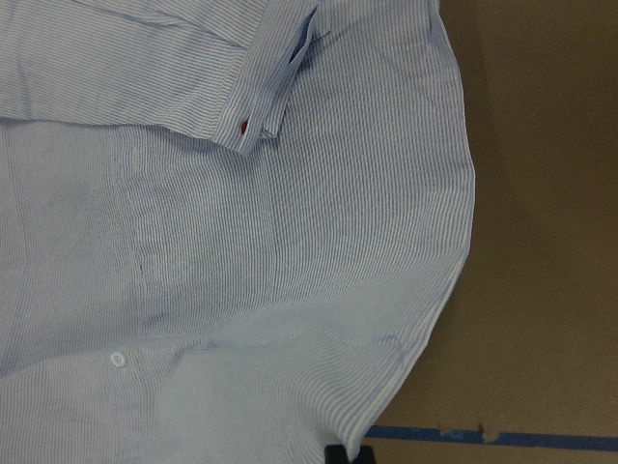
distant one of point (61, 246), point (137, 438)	Point (61, 246)
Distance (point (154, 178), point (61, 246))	0.125 meters
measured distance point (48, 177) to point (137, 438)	0.245 meters
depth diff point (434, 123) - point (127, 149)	-0.081 meters
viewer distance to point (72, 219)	0.409 meters
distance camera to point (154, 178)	0.376 meters
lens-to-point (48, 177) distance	0.412 meters
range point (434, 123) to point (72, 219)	0.326 meters
